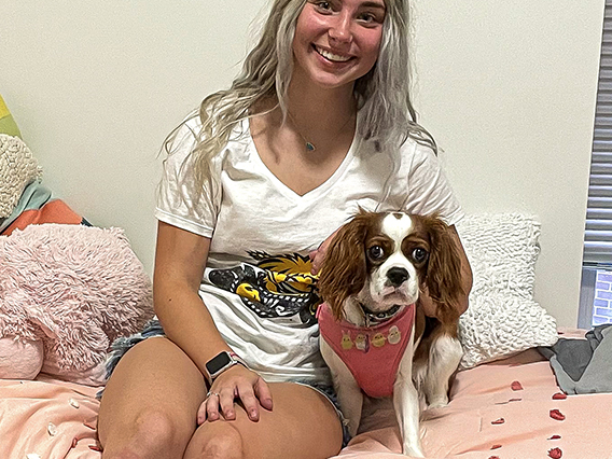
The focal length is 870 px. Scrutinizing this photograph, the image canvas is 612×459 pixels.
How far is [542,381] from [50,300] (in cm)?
103

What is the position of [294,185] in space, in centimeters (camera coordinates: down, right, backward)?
(-9, -2, -170)

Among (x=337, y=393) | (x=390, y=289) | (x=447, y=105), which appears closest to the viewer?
(x=390, y=289)

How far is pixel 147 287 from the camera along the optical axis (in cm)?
192

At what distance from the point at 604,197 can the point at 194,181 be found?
4.20 feet

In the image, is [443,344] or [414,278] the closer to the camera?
[414,278]

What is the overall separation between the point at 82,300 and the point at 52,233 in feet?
0.64

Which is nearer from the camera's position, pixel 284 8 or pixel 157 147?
pixel 284 8

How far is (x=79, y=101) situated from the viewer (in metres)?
2.19

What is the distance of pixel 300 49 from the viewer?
1.63 meters

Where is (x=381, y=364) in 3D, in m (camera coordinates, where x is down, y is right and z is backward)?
(0.24, 0.13, -1.54)

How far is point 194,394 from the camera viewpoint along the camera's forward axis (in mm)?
1458

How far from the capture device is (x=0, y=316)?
168 cm

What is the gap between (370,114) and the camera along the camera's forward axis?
1.71 meters

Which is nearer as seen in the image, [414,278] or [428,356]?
[414,278]

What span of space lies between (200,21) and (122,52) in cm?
21

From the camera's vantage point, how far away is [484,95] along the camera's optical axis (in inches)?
84.4

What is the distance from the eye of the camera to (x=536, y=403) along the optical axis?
1.67m

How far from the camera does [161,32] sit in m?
2.14

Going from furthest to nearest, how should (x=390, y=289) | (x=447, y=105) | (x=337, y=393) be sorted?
(x=447, y=105), (x=337, y=393), (x=390, y=289)

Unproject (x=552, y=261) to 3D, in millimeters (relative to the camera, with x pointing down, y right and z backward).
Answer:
(80, 618, -2216)

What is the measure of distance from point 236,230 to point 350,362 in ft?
1.12

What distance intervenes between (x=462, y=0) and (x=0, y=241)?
3.97 ft
